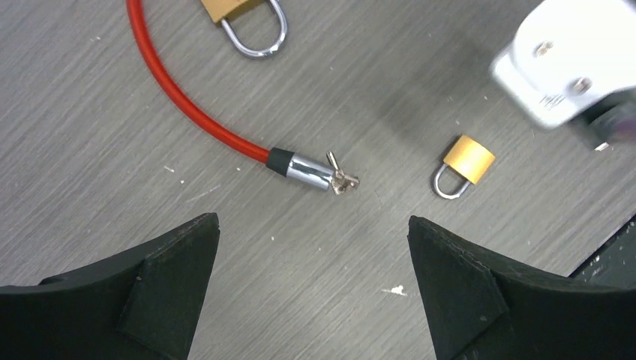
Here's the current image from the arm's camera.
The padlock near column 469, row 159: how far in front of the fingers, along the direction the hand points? 0.117 metres forward.
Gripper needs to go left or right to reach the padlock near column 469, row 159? Right, as far as I can tell.
